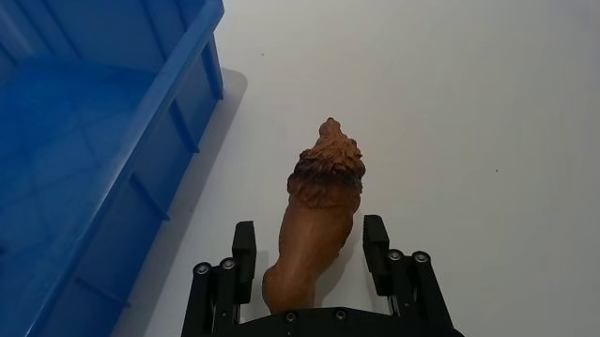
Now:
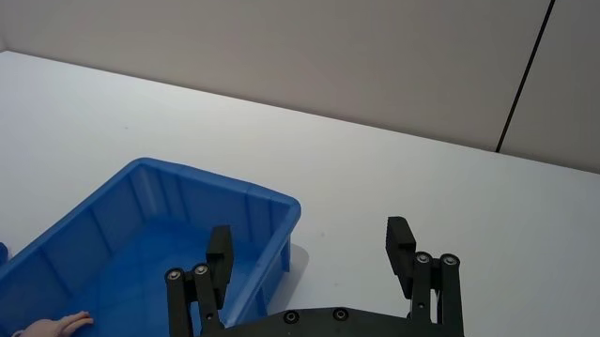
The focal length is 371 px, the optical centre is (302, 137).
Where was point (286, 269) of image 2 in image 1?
[219, 96]
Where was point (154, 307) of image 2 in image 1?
[44, 162]
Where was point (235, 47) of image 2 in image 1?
out of view
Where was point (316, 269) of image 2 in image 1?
[259, 93]
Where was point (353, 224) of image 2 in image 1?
[301, 39]
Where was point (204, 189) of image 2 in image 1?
out of view
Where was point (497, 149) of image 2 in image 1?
out of view
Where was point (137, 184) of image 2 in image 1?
out of view
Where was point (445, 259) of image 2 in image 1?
on the gripper
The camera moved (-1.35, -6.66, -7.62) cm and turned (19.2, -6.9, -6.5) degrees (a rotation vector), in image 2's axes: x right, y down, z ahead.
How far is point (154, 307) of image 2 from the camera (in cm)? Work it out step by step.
Same point in image 1: (44, 162)
Lens distortion: small
With the camera's turn undone = (44, 162) rotated by (-19.2, 6.9, 6.5) degrees = (83, 260)
Disparity in x = 83 - 154 = -71 px
Pixels from centre = 83 - 302 = -219 px
Depth = (focal length * move right - pixels from centre * move ahead) / disparity = (371 * (-1.35) - (-219) * (-7.62)) / (-71) = (-500.85 - 1668.78) / (-71) = -2169.63 / (-71) = 30.6 cm
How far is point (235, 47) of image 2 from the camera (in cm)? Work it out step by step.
Same point in image 1: out of view, so can't triangulate
Depth: about 58.8 cm
